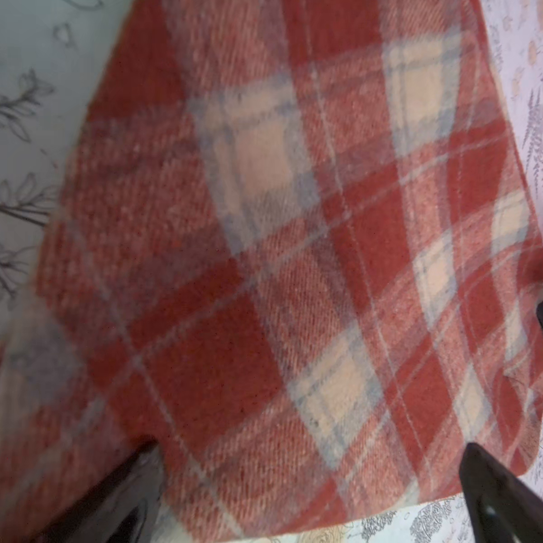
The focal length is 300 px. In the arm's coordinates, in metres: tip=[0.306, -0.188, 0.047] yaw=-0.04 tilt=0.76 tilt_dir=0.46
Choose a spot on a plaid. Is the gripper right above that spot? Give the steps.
Plaid: at (291, 278)
Going straight down, the gripper lands at: (264, 421)
Gap right in the picture ≈ 0.014 m
Gap up in the picture ≈ 0.050 m
Picture right, in the arm's axes = (cos(yaw), sin(yaw)) = (cos(-0.04), sin(-0.04)) = (0.999, -0.040)
Picture up, in the arm's axes = (-sin(yaw), cos(yaw)) = (0.040, 0.999)
Move = gap right * picture right + gap up * picture up = 0.014 * (0.999, -0.040) + 0.050 * (0.040, 0.999) = (0.016, 0.049) m
Target = tip + move = (0.306, -0.188) + (0.016, 0.049) = (0.322, -0.139) m
Distance to move = sqrt(0.016^2 + 0.049^2) = 0.052 m
Lined up (within 0.02 m)? 0.052 >= 0.02, so no
